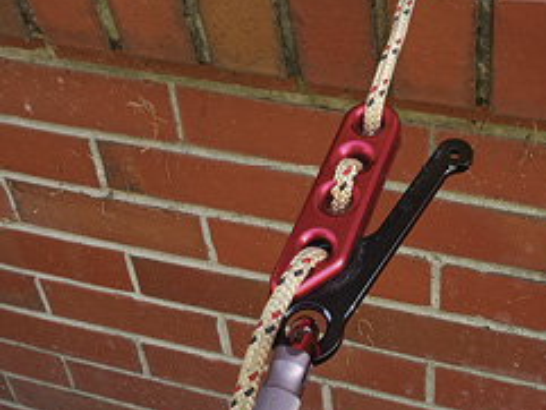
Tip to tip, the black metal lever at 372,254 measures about 5.2 inches.
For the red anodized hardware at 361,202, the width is 1.2 inches.
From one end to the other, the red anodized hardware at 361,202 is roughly 4.0 inches.
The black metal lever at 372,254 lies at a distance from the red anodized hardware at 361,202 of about 1.1 inches.
